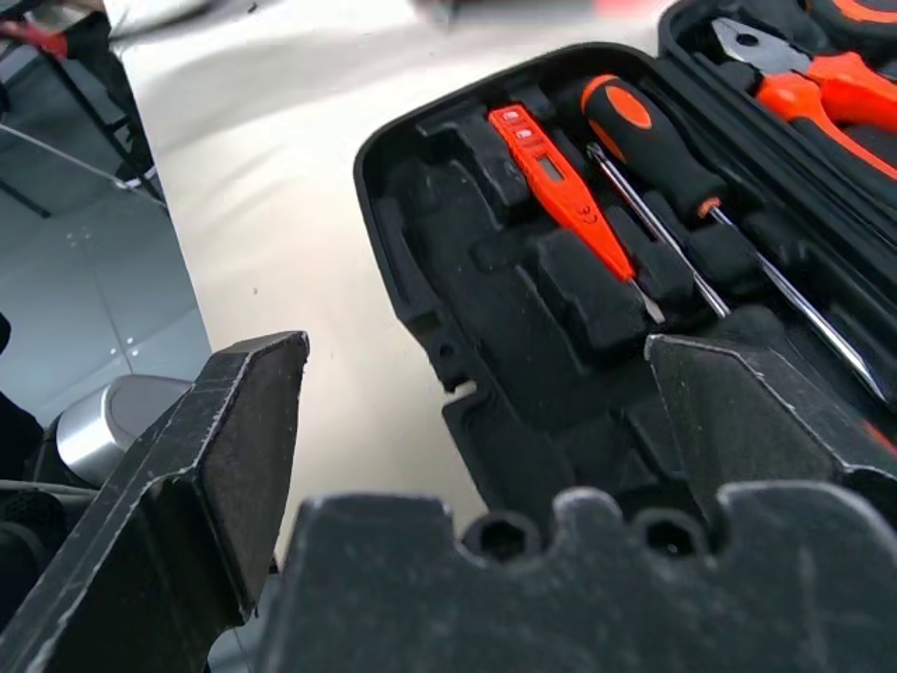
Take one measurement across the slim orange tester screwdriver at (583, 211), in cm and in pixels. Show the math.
True size ~ 1.6 cm
Edges: (565, 226), (596, 202)
Size in the image = sqrt((596 - 565)**2 + (226 - 202)**2) = 39 px
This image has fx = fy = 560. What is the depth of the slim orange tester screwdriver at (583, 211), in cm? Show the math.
Distance from the camera = focal length * true size / size in the image = 560 * 1.6 / 39 = 23.0 cm
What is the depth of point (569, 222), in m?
0.213
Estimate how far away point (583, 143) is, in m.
0.244
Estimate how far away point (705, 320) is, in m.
0.188
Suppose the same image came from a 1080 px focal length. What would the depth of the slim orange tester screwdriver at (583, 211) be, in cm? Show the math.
Distance from the camera = focal length * true size / size in the image = 1080 * 1.6 / 39 = 44.3 cm
